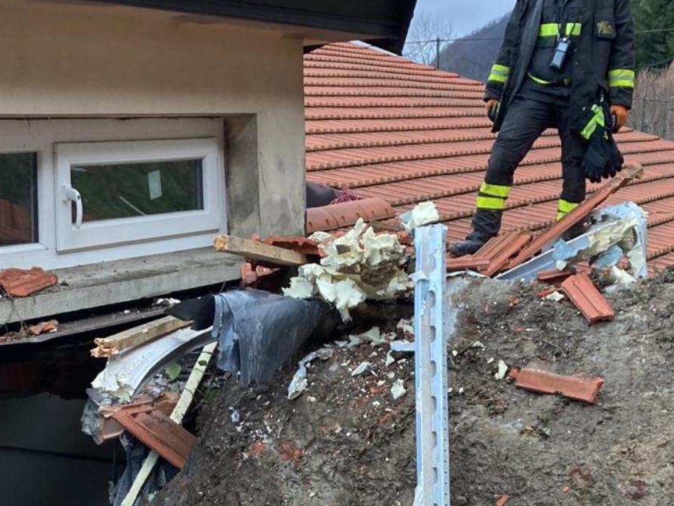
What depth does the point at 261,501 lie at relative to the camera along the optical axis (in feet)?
9.57

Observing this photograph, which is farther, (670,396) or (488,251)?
(488,251)

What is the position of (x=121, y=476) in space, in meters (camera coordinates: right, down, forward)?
(-1.06, 1.09, 3.76)

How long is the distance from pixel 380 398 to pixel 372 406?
0.14 ft

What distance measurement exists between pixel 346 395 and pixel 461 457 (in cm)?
50

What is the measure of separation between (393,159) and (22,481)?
3.85 metres

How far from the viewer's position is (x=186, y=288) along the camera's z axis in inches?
156

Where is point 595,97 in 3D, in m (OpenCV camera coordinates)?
(1.37, -0.83, 4.19)

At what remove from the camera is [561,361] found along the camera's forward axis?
292 centimetres

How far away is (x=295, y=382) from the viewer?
3.11 meters

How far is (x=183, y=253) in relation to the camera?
13.7ft

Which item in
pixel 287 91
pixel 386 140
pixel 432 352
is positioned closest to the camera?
pixel 432 352

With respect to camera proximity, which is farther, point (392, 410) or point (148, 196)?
point (148, 196)

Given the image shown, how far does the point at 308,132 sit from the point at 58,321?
12.1 feet

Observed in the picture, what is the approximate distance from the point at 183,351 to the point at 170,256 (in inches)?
35.1

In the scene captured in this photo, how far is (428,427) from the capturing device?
7.62 feet

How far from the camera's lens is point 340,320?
334cm

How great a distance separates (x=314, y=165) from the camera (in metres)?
6.10

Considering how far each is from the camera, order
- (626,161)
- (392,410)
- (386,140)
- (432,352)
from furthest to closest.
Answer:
1. (626,161)
2. (386,140)
3. (392,410)
4. (432,352)

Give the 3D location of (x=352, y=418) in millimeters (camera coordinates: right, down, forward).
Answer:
(54, 620, 2928)

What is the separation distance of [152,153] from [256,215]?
694 mm

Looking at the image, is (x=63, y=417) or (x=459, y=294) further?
(x=63, y=417)

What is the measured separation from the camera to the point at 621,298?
317 centimetres
